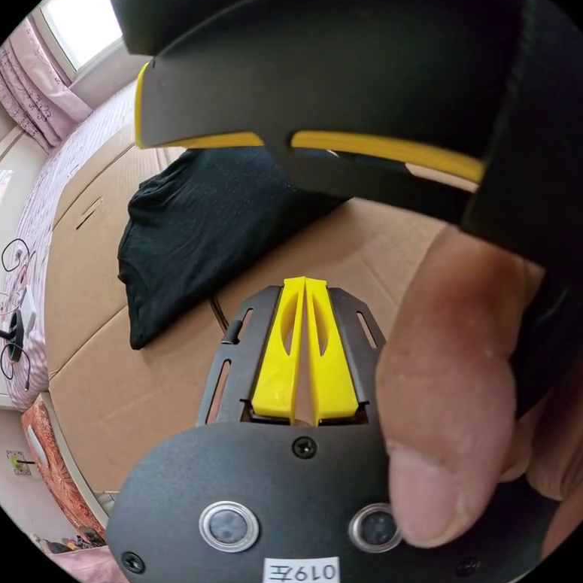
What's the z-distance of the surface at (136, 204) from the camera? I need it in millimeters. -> around 283 mm
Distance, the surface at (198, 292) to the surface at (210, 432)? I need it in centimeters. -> around 21.1 cm
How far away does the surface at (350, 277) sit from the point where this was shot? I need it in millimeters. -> around 229 mm
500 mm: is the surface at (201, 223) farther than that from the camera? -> no
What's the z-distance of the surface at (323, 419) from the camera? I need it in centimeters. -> around 6.3 cm
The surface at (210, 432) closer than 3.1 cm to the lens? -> no
